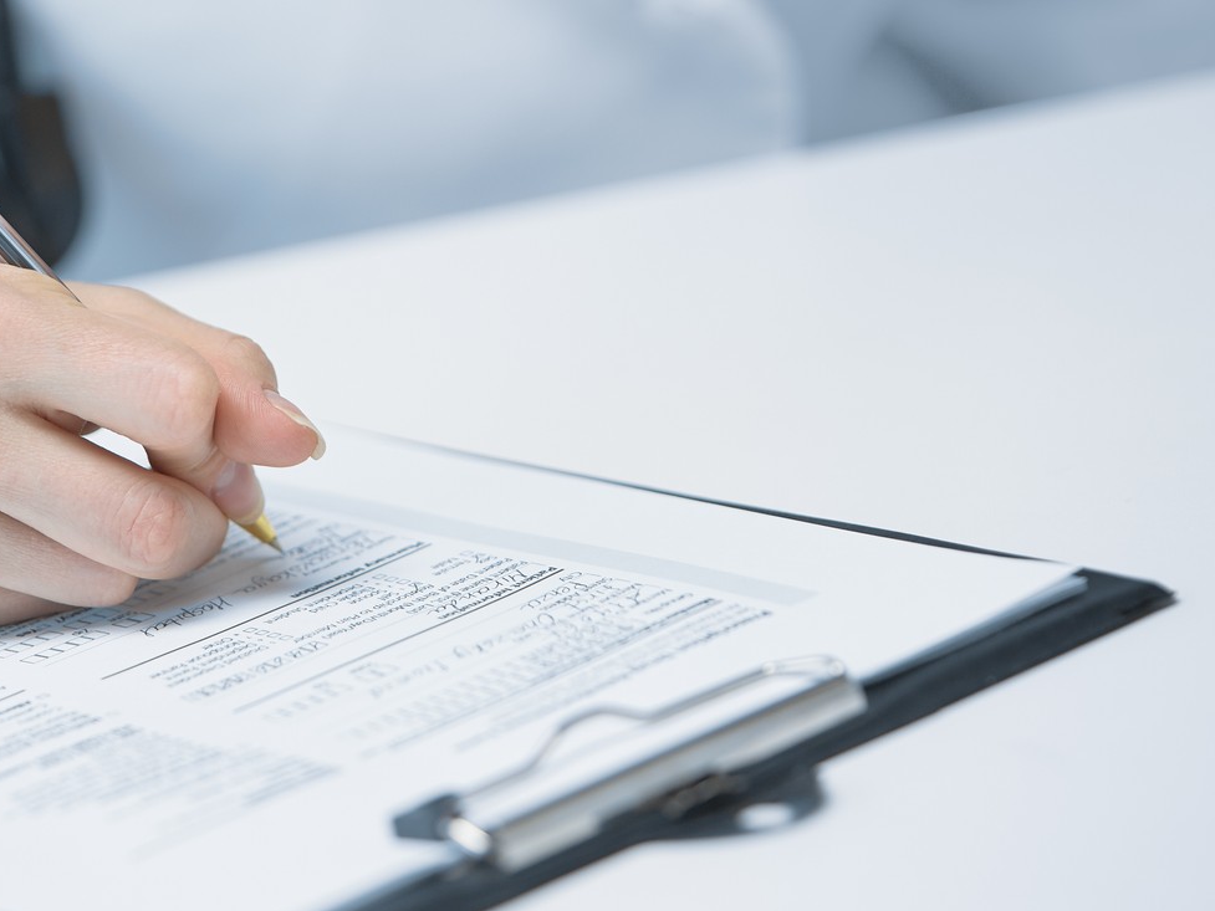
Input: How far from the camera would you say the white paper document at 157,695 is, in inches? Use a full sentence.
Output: Looking through the camera, the white paper document at 157,695 is about 16.5 in away.
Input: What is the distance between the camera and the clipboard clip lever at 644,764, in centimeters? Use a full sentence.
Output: Measured from the camera, the clipboard clip lever at 644,764 is 37.0 cm away.
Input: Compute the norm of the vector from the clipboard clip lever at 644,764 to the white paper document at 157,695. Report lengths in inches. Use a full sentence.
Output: The segment joining the clipboard clip lever at 644,764 and the white paper document at 157,695 has a length of 3.4 in.
